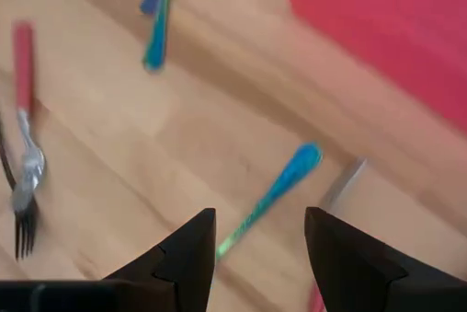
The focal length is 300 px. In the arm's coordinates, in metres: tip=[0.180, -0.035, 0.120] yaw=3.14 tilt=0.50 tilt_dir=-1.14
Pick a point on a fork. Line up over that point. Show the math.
Fork: pixel (27, 216)
Where the gripper would land: (285, 204)
Offset right in the picture ≈ -0.242 m
Offset up in the picture ≈ -0.014 m
Picture right, in the arm's axes = (cos(yaw), sin(yaw)) = (cos(3.14), sin(3.14)) = (-1.000, 0.002)
Picture up, in the arm's axes = (-sin(yaw), cos(yaw)) = (-0.002, -1.000)
Move = offset right × picture right + offset up × picture up = -0.242 × (-1.000, 0.002) + (-0.014) × (-0.002, -1.000) = (0.242, 0.014) m
Target = tip + move = (0.180, -0.035) + (0.242, 0.014) = (0.422, -0.021) m
Distance to move = √(0.242² + 0.014²) = 0.242 m
Already lined up (within 0.02 m)? 0.242 ≥ 0.02, so no
